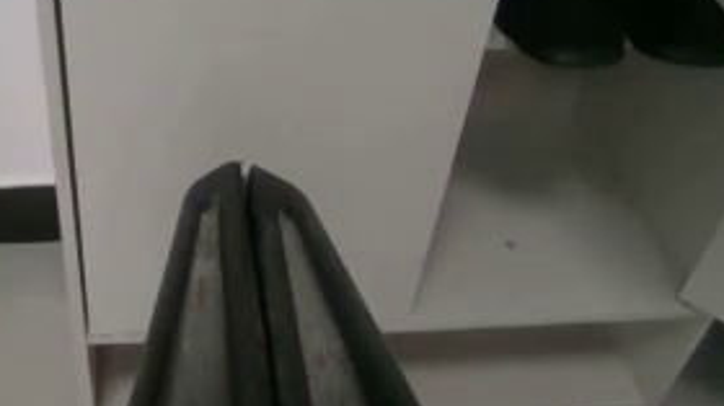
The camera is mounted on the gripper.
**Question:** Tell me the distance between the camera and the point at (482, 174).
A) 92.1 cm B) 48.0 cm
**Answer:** A) 92.1 cm

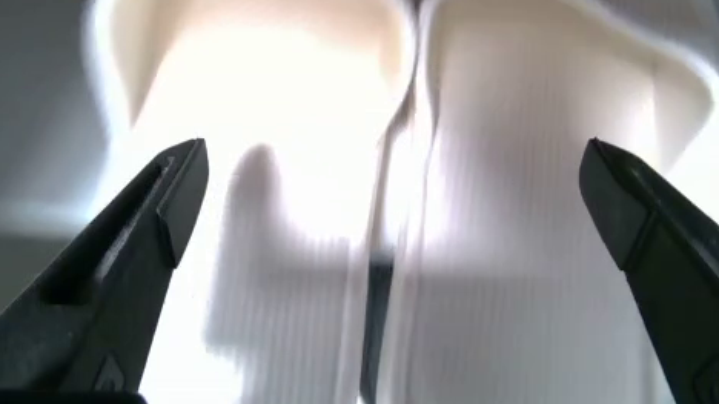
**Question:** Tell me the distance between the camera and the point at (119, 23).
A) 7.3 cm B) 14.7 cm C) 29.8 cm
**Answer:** B) 14.7 cm

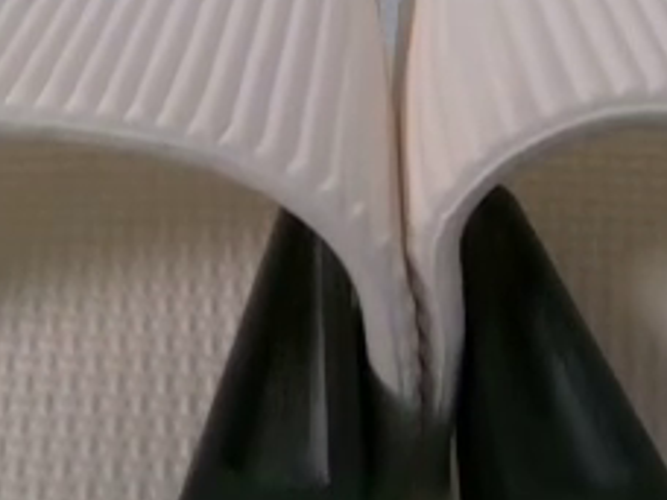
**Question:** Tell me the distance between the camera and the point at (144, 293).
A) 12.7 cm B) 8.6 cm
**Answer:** A) 12.7 cm

